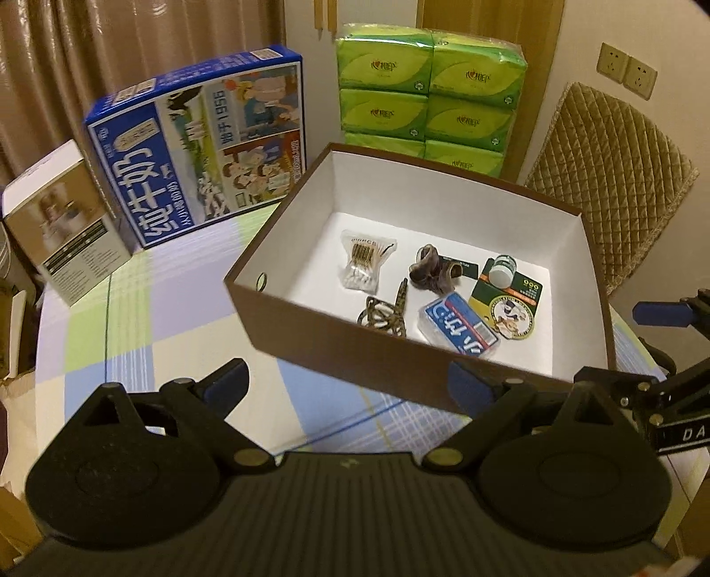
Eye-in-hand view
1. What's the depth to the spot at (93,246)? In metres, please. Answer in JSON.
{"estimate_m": 0.361}
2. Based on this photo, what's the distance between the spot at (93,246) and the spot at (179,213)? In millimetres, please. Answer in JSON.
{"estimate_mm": 142}
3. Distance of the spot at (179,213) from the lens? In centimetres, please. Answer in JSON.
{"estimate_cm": 42.9}
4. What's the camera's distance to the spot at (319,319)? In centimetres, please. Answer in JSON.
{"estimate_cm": 24.6}
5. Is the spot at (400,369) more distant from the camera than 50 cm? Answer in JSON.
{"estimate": false}
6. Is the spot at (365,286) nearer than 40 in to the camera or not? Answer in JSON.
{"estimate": true}
